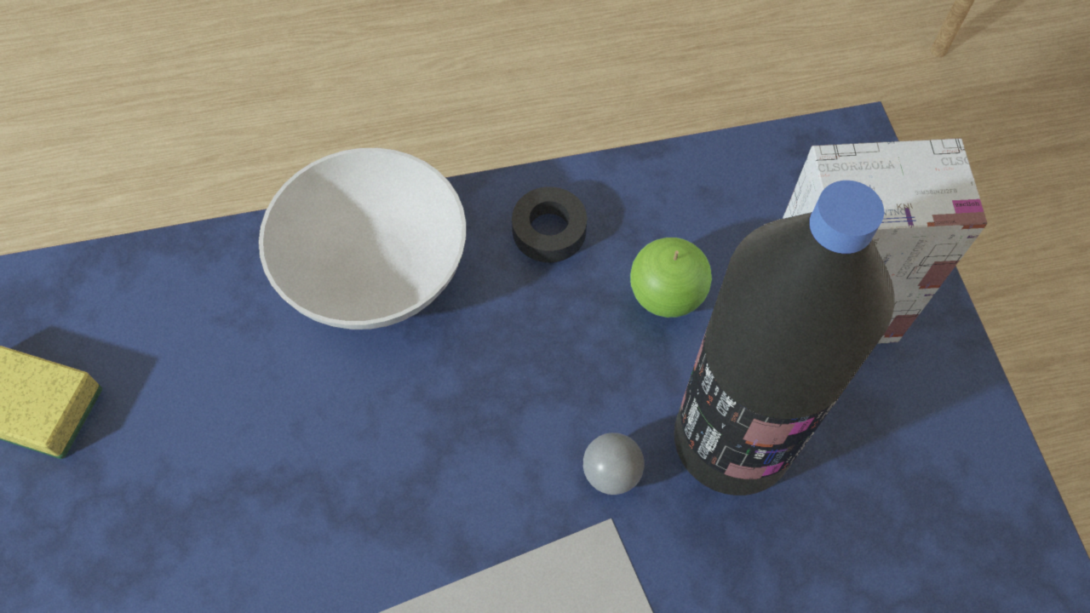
The ball at 613,463 or the bowl at 363,237: which one is nearer the camera?

Closer: the ball

What is the direct line distance between the bowl at 363,237 and the bottle at 784,340?

roughly 0.409m

How far is the bottle at 784,340 from where the picture was taken?

Depth: 0.504m.

Camera distance of the spot at pixel 719,400?

Roughly 0.598m from the viewpoint.

I want to know how far the spot at pixel 1070,225 is from the camera.

Estimated at 1.602m.

Find the distance between the spot at pixel 1001,312 and the camera.

Its depth is about 1.531m.

camera to the spot at pixel 444,169 distance pls

Roughly 1.647m.

